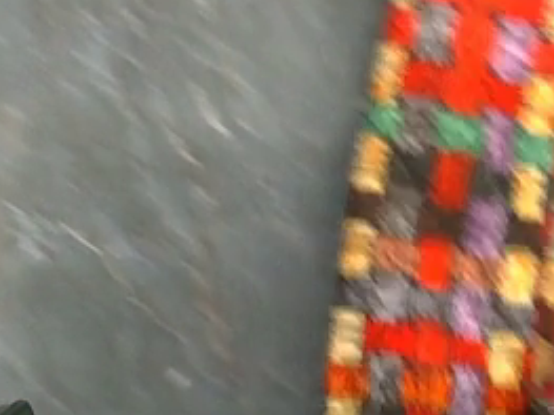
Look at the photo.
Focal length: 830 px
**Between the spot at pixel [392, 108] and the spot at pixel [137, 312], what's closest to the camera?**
spot at pixel [392, 108]

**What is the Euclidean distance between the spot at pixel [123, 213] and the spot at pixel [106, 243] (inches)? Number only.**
0.3

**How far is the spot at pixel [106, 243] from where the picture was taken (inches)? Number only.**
6.2

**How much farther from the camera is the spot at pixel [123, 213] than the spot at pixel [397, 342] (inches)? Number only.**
1.0

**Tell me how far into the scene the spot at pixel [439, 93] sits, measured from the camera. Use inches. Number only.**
5.2

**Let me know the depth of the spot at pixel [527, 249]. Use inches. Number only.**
5.2

